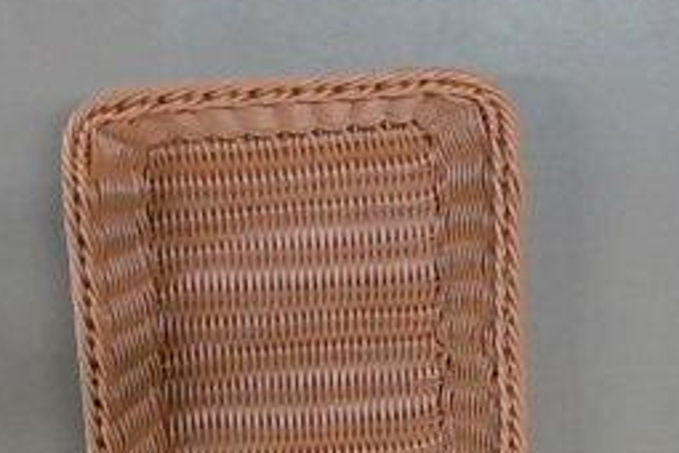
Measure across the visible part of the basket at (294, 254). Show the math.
Actual size ≈ 24.2 cm
Edges: (83, 387), (519, 361)
Size in pixels = √((519 − 83)² + (387 − 361)²) = 437 px
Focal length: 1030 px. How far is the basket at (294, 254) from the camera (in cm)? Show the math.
Depth = focal length × actual size / size in pixels = 1030 × 24.2 / 437 = 57.0 cm
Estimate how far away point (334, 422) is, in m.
0.635
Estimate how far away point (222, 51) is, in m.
0.603
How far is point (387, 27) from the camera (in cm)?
60.4
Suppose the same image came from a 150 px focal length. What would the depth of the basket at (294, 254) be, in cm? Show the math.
Depth = focal length × actual size / size in pixels = 150 × 24.2 / 437 = 8.3 cm
